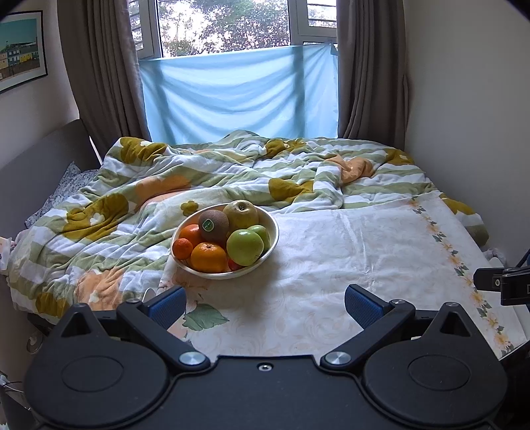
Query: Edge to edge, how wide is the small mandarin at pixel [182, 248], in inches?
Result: About 1.4 in.
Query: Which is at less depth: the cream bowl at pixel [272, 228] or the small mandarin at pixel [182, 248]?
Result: The small mandarin.
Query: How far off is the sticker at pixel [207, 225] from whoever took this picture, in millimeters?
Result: About 399 mm.
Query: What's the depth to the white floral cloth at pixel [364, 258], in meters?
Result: About 0.414 m.
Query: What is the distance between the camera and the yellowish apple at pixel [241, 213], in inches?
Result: About 17.3 in.
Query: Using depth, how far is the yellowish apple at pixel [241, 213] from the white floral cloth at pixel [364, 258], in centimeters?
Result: About 23.5 cm.
